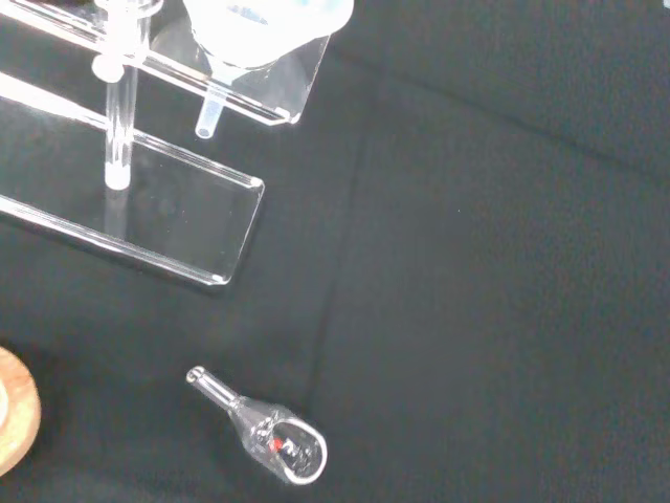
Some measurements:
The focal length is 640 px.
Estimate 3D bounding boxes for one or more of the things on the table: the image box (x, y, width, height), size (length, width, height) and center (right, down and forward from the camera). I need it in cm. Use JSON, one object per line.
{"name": "clear glass flask", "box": [186, 367, 142, 118], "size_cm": [10.6, 3.4, 2.0], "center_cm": [-5.3, 11.4, 41.7]}

